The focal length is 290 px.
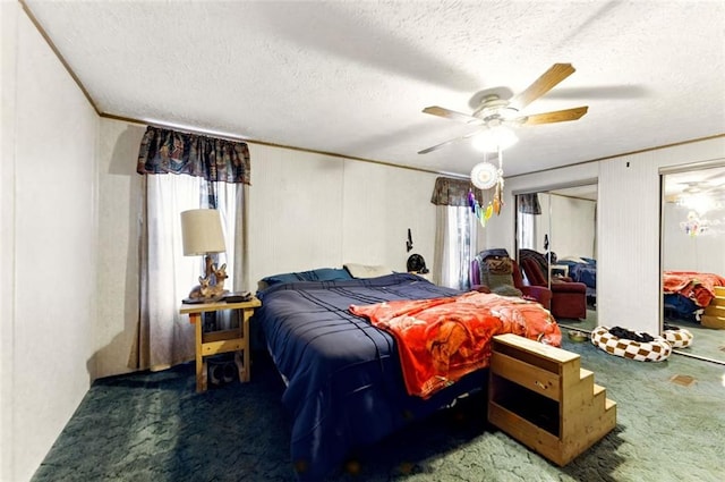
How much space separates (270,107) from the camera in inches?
94.8

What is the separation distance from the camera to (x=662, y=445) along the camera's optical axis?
1.73 m

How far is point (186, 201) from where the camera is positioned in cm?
287

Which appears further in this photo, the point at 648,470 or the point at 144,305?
the point at 144,305

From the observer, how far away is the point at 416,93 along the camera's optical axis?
216 cm

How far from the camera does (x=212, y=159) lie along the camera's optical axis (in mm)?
2898

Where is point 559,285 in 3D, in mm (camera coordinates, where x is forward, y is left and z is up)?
(4344, -2954, -664)

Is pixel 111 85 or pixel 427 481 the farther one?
pixel 111 85

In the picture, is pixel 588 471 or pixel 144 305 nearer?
pixel 588 471

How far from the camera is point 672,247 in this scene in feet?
11.3

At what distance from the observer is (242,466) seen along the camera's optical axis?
155 cm

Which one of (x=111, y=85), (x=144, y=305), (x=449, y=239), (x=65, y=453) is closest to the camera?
(x=65, y=453)

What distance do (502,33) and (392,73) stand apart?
0.66 metres

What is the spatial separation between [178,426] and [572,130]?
414 centimetres

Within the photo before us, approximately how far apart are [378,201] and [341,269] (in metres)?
1.15

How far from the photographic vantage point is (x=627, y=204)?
11.6 feet

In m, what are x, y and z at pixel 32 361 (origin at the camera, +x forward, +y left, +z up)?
(1.45, 1.66, -0.60)

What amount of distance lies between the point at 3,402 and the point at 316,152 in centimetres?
314

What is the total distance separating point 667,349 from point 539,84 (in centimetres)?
319

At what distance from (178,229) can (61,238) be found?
3.37 ft

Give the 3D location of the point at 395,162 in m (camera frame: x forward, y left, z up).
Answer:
(4.19, -0.48, 1.13)

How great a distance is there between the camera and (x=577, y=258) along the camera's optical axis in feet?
14.6

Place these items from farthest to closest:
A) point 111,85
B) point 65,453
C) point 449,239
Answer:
1. point 449,239
2. point 111,85
3. point 65,453
